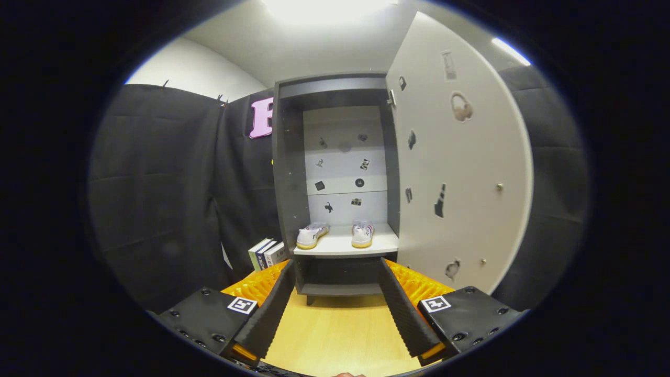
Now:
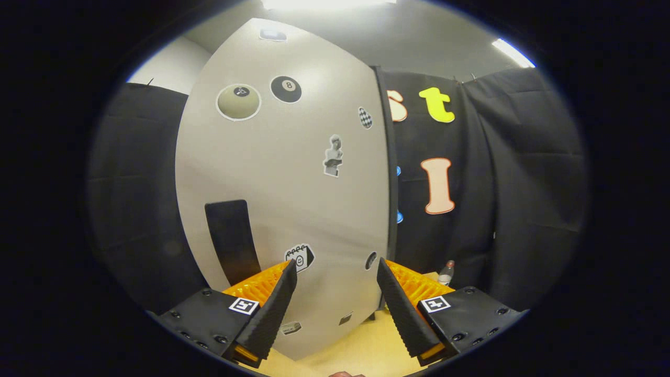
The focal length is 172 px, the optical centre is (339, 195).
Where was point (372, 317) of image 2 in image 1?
hidden
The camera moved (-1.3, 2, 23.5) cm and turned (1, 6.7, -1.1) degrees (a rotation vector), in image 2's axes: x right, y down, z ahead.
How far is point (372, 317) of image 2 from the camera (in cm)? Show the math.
Same point in image 1: hidden, so can't triangulate
Depth ≈ 43.2 cm
